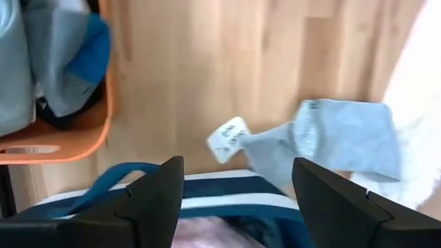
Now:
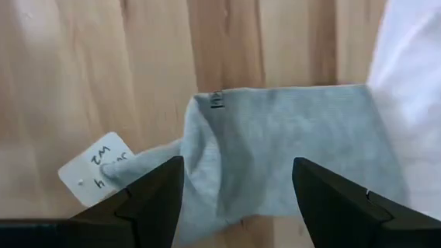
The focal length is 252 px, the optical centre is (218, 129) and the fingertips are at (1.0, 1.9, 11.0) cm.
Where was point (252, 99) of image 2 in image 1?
[332, 106]
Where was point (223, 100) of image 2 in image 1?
[318, 104]
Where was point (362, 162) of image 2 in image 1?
[381, 143]
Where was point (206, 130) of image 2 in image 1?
[310, 120]
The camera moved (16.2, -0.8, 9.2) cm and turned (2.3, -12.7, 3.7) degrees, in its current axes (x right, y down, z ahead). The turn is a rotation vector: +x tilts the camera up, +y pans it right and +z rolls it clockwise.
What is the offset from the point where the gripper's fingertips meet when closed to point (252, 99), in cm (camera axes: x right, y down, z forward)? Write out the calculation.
Match in image 1: (332, 106)
Lens distortion: small
With the camera's turn undone = (332, 106) rotated by (-2.3, 12.7, -3.7) degrees = (406, 103)
Disparity in x = 406 - 252 = 154 px
Pixels from centre = 406 - 218 = 188 px
Depth = (focal length × move right - pixels from centre × move ahead) / disparity = (252 × 16.2 - 188 × 9.2) / 154 = (4082.4 - 1729.6) / 154 = 2352.8 / 154 = 15.3 cm
Right of the camera = (x - centre x) × depth / focal length = (252 - 218) × 15.3 / 252 = 2.1 cm
Down from the camera = (y - centre y) × depth / focal length = (99 - 129) × 15.3 / 252 = -1.8 cm
From the fingertips = (right, down, depth) - fingertips = (2.1, -1.8, 15.3) - (1.0, 1.9, 11.0) = (1.1, -3.7, 4.3) cm
Between the fingers? no
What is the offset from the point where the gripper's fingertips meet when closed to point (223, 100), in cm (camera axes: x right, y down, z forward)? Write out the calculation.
Match in image 1: (318, 104)
Lens distortion: small
With the camera's turn undone = (318, 104) rotated by (-2.3, 12.7, -3.7) degrees = (388, 103)
Disparity in x = 388 - 223 = 165 px
Pixels from centre = 388 - 218 = 170 px
Depth = (focal length × move right - pixels from centre × move ahead) / disparity = (252 × 16.2 - 170 × 9.2) / 165 = (4082.4 - 1564) / 165 = 2518.4 / 165 = 15.3 cm
Right of the camera = (x - centre x) × depth / focal length = (223 - 218) × 15.3 / 252 = 0.3 cm
Down from the camera = (y - centre y) × depth / focal length = (100 - 129) × 15.3 / 252 = -1.8 cm
From the fingertips = (right, down, depth) - fingertips = (0.3, -1.8, 15.3) - (1.0, 1.9, 11.0) = (-0.7, -3.7, 4.3) cm
Between the fingers? no
